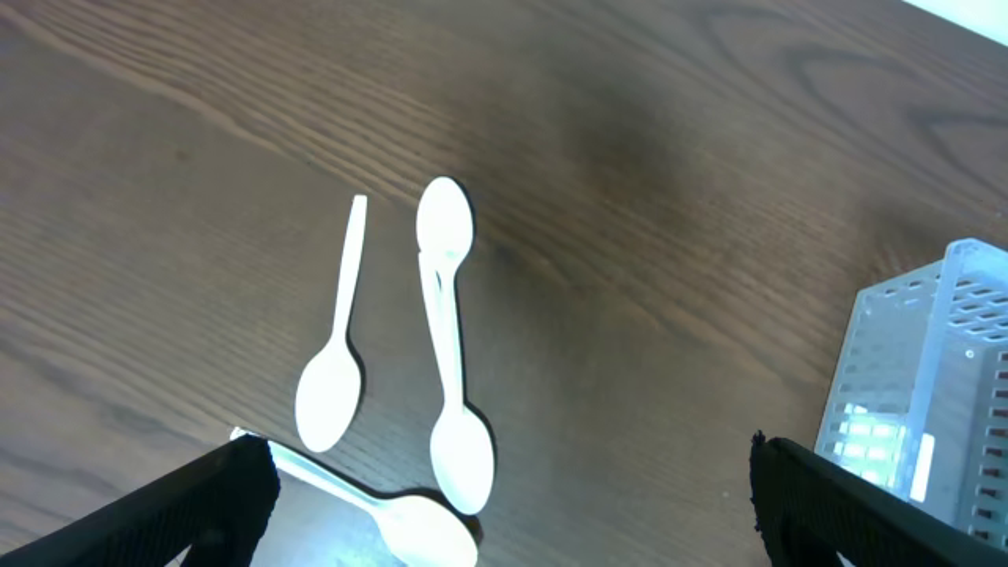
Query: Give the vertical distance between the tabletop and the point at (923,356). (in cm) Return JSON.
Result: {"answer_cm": 8}
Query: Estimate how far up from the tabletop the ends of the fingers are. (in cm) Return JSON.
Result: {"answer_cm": 24}
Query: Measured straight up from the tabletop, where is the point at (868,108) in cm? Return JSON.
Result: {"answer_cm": 0}
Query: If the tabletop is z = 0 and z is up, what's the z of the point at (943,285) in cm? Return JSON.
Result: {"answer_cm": 8}
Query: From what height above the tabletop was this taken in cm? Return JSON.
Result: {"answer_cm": 34}
